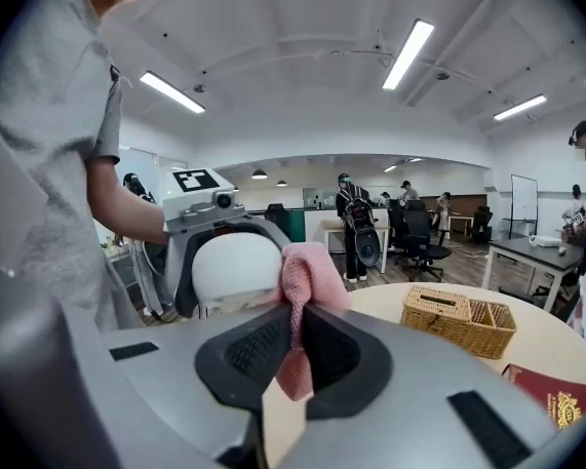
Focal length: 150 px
pixel of the pink cloth ... <306, 291>
